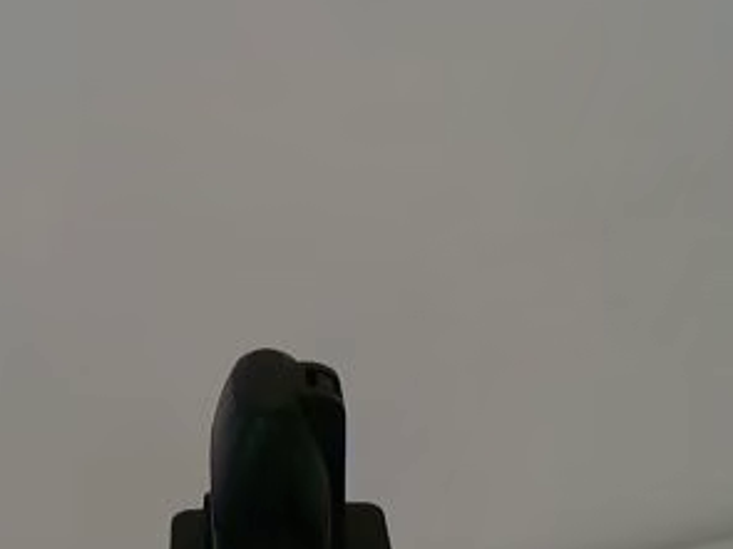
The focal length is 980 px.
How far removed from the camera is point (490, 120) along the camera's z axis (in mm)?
532

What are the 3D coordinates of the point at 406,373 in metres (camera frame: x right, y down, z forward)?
(0.022, 0.059, 0.586)

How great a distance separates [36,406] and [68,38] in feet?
0.822

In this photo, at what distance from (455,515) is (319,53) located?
0.286m

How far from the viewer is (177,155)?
1.863ft

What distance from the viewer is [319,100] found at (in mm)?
543

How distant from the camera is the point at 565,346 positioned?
56.1 cm

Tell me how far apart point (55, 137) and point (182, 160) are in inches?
3.28

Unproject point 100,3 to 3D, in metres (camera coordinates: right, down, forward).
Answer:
(-0.151, -0.154, 0.549)

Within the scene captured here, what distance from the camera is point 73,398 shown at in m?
0.635

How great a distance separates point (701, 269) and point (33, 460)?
45.1 centimetres

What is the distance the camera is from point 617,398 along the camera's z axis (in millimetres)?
563

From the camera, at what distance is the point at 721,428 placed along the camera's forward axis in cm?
55.6

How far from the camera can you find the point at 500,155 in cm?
53.6

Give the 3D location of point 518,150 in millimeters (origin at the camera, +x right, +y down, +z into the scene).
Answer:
(78, -65, 534)

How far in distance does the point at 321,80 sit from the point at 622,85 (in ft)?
0.506

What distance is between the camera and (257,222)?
0.570 meters

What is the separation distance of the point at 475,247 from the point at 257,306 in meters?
0.133
